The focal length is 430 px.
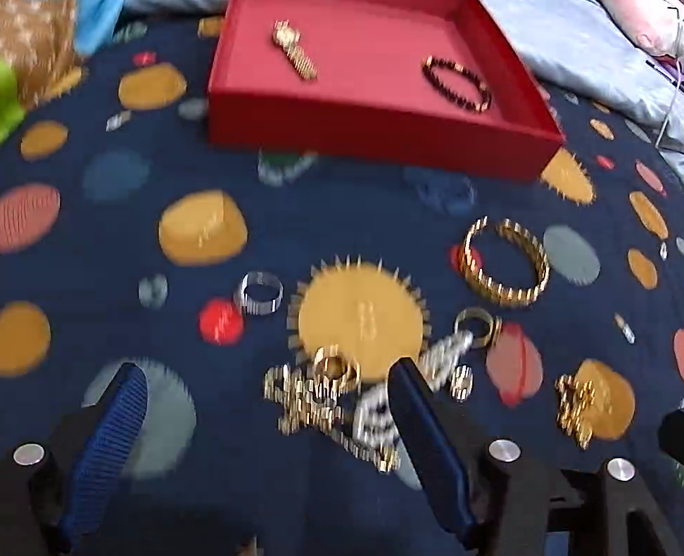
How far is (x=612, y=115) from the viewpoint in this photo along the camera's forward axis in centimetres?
46.2

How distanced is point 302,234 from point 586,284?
18.6 centimetres

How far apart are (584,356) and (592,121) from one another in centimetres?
34.0

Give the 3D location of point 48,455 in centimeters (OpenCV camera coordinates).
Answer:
(-5.4, 3.6, 6.4)

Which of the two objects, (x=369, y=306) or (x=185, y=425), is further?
(x=369, y=306)

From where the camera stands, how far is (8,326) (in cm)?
15.4

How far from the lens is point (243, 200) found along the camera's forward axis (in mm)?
231

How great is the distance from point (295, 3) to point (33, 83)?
0.260 metres

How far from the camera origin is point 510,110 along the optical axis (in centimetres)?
32.7

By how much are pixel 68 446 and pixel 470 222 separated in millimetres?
242

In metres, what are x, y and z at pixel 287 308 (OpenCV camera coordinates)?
(-0.025, 0.014, 0.197)

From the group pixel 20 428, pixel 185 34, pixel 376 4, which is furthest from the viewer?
pixel 376 4

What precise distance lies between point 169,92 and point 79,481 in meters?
0.296

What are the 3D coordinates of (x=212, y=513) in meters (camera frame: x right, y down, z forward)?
(-0.044, 0.088, 0.138)

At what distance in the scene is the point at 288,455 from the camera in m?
0.158

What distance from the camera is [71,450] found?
0.070 metres

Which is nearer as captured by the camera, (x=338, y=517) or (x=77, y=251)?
(x=338, y=517)

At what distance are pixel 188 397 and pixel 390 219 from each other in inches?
5.81

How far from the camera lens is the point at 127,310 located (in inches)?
6.95

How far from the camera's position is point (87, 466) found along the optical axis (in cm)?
6.8

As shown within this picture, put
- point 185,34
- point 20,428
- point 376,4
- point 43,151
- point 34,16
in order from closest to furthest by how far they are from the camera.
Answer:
point 20,428 → point 43,151 → point 34,16 → point 185,34 → point 376,4

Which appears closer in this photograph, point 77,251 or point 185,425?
point 185,425

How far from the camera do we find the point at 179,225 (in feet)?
0.694
